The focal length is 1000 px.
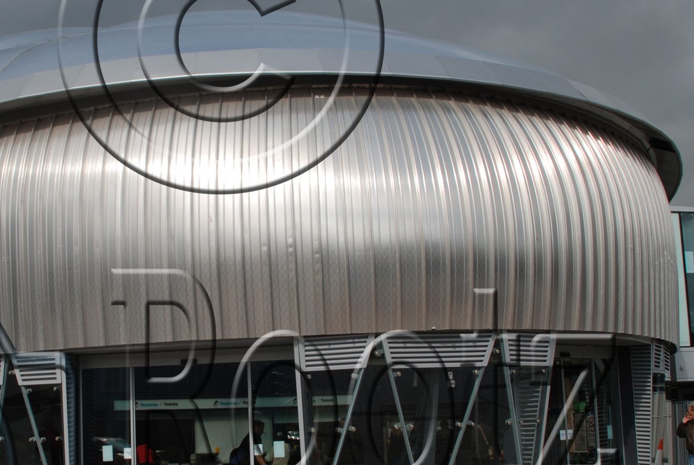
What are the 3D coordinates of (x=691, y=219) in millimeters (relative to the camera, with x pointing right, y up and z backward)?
(11735, 423, -35902)

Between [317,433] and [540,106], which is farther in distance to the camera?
[540,106]

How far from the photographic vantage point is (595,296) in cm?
1622

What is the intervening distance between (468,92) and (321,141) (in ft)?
9.59

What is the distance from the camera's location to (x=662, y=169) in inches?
887

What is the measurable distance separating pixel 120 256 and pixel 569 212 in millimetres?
6912

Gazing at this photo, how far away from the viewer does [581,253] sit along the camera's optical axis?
15.9m

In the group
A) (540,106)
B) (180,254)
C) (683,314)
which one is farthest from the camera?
(683,314)

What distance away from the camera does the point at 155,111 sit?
14883 millimetres

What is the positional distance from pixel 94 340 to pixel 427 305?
15.9 ft

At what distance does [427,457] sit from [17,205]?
7124 millimetres

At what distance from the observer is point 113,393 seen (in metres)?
14.5

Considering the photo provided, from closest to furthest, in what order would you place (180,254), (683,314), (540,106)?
(180,254)
(540,106)
(683,314)

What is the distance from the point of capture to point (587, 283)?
52.5ft

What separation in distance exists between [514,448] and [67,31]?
35.8 ft

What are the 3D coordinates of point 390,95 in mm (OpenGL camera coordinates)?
(655, 2097, -15638)

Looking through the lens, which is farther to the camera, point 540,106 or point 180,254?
point 540,106

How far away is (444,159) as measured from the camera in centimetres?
1523

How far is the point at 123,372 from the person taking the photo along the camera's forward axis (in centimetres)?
1449

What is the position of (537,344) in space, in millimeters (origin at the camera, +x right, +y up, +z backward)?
(2846, -1690, -15397)

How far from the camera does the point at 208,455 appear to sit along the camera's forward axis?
14.5 m

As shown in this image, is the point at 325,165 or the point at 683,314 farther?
the point at 683,314

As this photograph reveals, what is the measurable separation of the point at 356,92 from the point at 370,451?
5387mm
